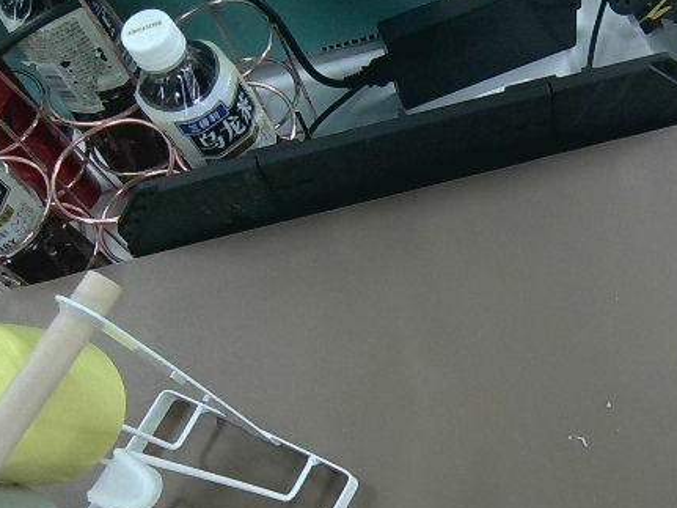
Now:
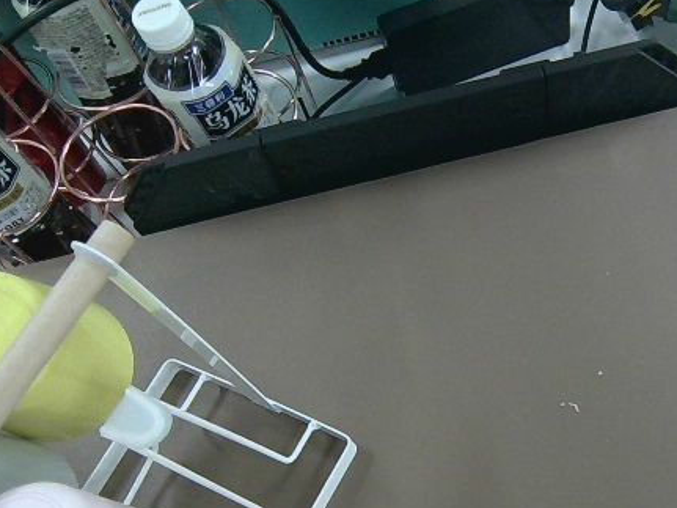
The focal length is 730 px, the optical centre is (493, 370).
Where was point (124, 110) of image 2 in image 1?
[117, 125]
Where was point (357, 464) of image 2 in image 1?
[358, 501]
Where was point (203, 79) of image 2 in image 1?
[197, 98]
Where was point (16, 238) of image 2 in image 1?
[8, 259]
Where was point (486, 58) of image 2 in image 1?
[490, 64]
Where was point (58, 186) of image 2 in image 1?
[51, 203]
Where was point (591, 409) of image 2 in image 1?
[599, 443]
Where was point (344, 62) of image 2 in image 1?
[344, 69]
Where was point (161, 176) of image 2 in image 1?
[154, 199]
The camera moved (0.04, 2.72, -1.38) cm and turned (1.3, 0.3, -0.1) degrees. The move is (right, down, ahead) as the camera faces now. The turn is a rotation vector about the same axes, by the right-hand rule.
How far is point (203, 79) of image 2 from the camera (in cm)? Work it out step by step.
Match in image 1: (197, 98)
Lens distortion: small
Corrected for the turn = (197, 98) rotated by (-1.3, -0.3, 0.1) degrees = (195, 116)
Parallax in y = 116 - 79 = 37 px
Pixels from centre = 116 - 370 = -254 px
Depth = (focal length · move down - pixels from centre · move ahead) / parallax = (730 · 2.72 - (-254) · (-1.38)) / 37 = (1985.6 - 350.52) / 37 = 1635.08 / 37 = 44.2 cm
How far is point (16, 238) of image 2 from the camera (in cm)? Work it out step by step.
Match in image 1: (8, 259)
Lens distortion: small
Corrected for the turn = (8, 259) rotated by (-1.3, -0.3, 0.1) degrees = (4, 275)
Parallax in y = 275 - 238 = 37 px
Pixels from centre = 275 - 370 = -95 px
Depth = (focal length · move down - pixels from centre · move ahead) / parallax = (730 · 2.72 - (-95) · (-1.38)) / 37 = (1985.6 - 131.1) / 37 = 1854.5 / 37 = 50.1 cm
